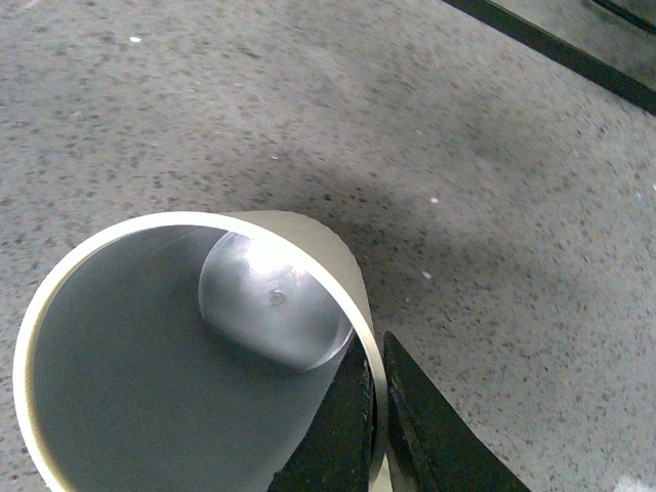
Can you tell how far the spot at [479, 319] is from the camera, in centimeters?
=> Somewhere near 19.8 centimeters.
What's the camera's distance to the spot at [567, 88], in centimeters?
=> The camera is 20.0 centimeters from the spot at [567, 88].
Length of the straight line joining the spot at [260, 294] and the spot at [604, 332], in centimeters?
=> Estimated: 17.1 centimeters.
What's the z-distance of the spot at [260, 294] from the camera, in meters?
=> Approximately 0.166 meters.
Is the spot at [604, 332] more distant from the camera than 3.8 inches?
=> Yep.
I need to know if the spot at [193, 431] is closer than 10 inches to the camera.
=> Yep.
